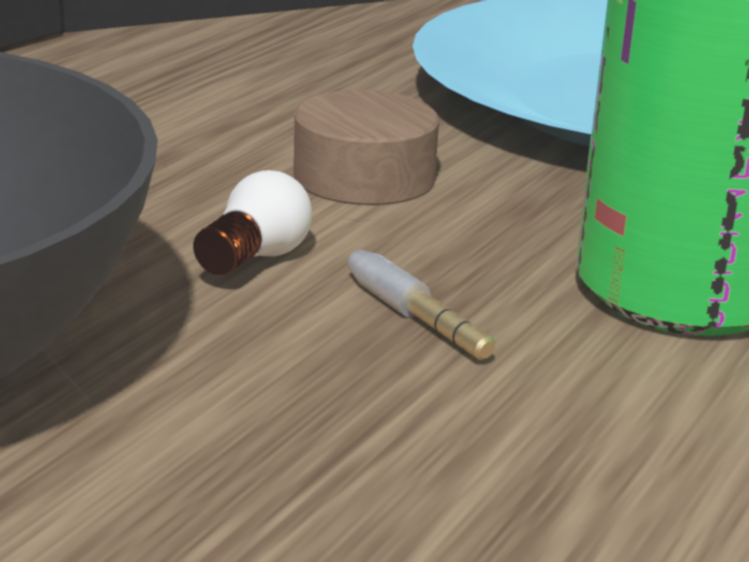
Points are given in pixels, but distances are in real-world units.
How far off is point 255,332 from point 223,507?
7.5 cm

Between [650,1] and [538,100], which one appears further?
[538,100]

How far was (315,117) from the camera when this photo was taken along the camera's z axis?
443 mm

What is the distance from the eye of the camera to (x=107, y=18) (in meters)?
0.58

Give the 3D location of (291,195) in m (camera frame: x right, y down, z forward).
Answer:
(-0.023, -0.023, 0.393)

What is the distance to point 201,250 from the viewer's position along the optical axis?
380mm

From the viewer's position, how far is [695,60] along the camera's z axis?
0.34 m

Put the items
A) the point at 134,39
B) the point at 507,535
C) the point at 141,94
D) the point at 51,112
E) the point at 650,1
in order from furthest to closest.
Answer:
the point at 134,39 > the point at 141,94 > the point at 51,112 > the point at 650,1 > the point at 507,535

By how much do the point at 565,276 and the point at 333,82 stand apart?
16.9cm

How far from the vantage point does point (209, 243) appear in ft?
1.24

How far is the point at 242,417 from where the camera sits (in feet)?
1.08

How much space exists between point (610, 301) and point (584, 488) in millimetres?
78

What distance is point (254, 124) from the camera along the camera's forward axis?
19.54 inches

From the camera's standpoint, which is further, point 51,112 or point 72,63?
point 72,63

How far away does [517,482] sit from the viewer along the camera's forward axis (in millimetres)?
311

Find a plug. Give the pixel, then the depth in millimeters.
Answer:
(417, 302), 369 millimeters

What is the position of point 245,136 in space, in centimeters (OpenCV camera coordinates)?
(-4.3, -4.9, 48.6)

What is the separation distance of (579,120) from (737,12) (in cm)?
17.3
